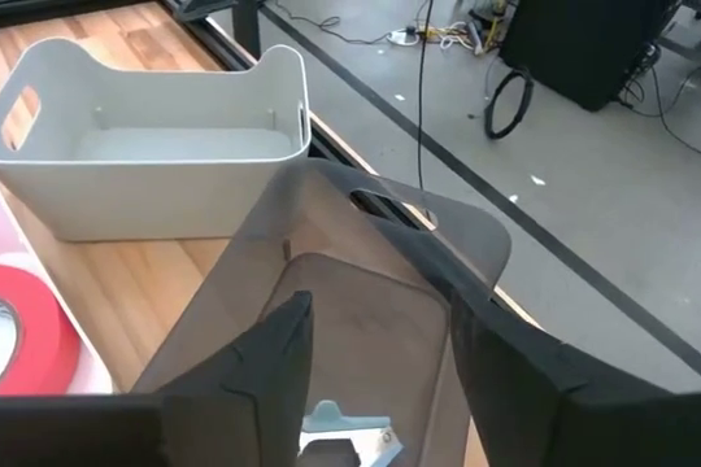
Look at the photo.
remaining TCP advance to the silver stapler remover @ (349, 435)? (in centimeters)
8.1
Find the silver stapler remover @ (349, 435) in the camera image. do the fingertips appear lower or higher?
higher
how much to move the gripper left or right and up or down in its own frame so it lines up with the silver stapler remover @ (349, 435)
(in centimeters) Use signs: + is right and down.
-0.9, 12.7
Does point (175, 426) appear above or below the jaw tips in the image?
below
